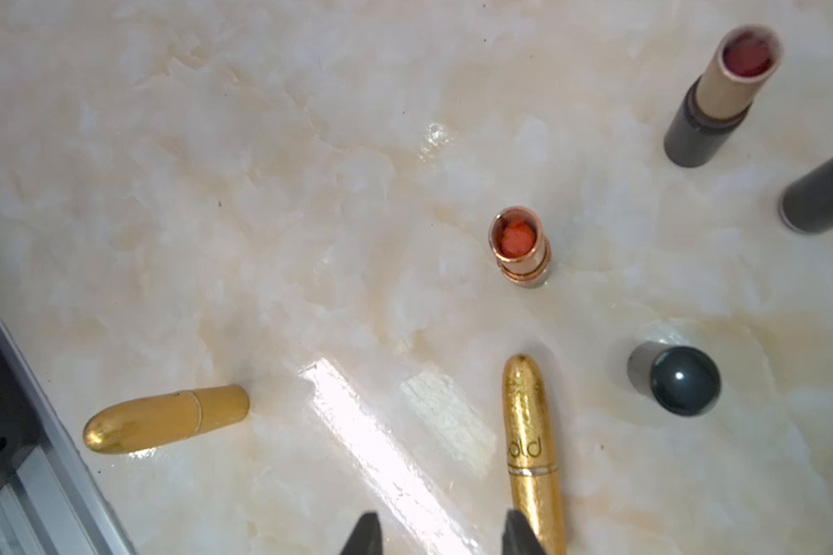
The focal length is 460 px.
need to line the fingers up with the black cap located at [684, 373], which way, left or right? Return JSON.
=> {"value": "right"}
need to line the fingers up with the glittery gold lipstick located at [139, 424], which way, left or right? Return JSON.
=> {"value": "left"}
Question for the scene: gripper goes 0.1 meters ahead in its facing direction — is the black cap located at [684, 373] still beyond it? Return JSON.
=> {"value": false}
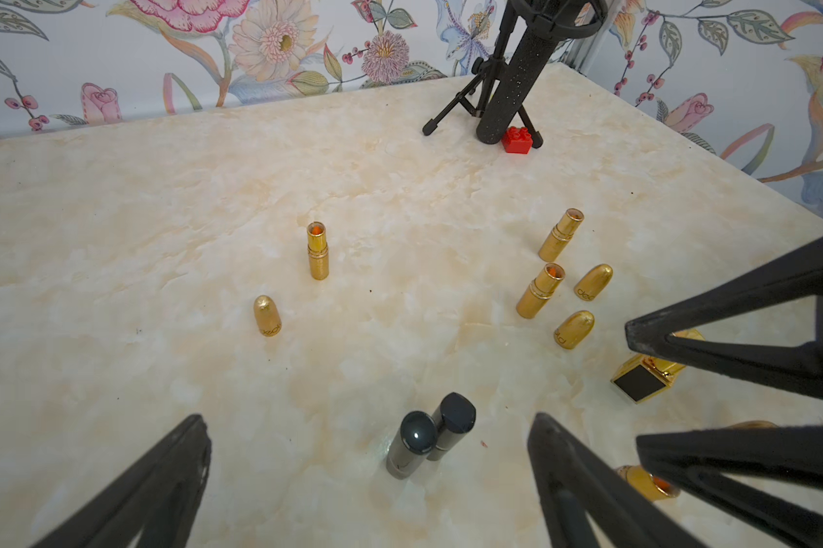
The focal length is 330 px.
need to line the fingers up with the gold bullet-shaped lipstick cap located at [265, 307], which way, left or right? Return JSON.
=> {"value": "left"}
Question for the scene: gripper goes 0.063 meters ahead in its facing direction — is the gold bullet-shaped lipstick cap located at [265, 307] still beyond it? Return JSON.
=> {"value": true}
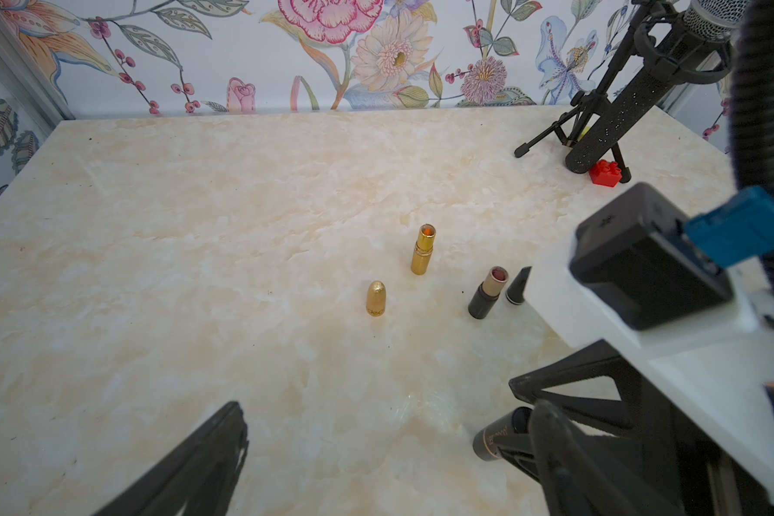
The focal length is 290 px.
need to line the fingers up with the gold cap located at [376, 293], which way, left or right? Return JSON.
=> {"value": "left"}
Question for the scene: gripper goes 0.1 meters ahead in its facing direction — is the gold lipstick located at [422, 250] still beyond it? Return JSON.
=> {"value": true}
